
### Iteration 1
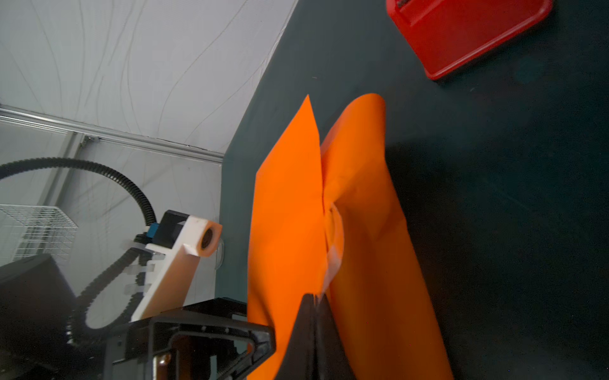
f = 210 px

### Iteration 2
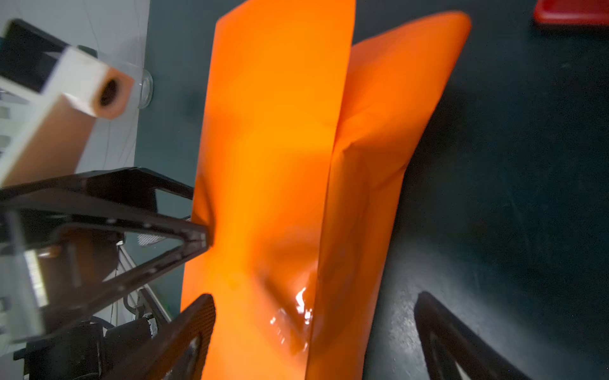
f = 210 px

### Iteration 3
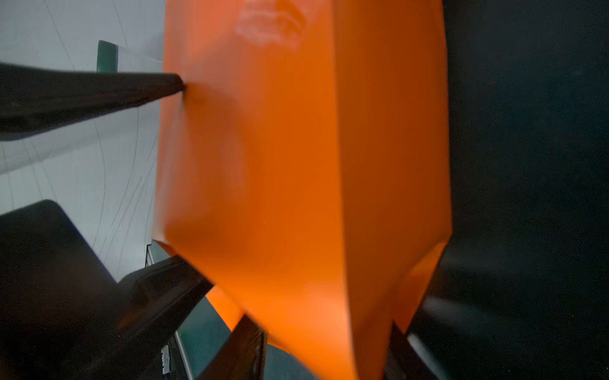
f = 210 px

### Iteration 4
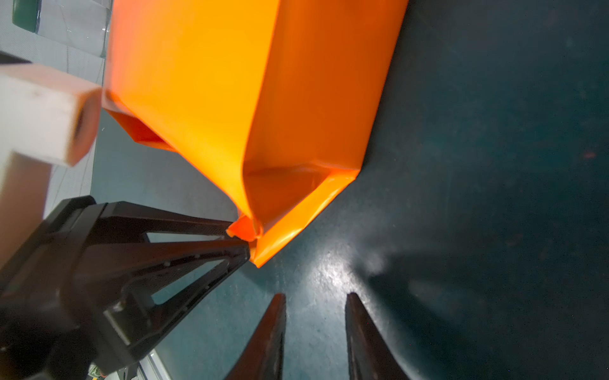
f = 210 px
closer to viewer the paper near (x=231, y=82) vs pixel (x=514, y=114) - the paper near (x=231, y=82)
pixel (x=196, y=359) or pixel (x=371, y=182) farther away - pixel (x=196, y=359)
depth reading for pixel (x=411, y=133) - 4.0 in
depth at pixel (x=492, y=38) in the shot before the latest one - 3.1 in
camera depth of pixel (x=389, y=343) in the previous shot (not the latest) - 2.6 in
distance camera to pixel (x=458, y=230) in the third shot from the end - 5.0 in
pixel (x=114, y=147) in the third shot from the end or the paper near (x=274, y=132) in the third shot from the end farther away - pixel (x=114, y=147) in the third shot from the end
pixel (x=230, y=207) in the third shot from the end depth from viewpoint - 4.9 in
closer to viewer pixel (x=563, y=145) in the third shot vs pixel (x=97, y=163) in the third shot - pixel (x=563, y=145) in the third shot
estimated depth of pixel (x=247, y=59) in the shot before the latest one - 2.2 in
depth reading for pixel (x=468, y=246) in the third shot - 3.2 in
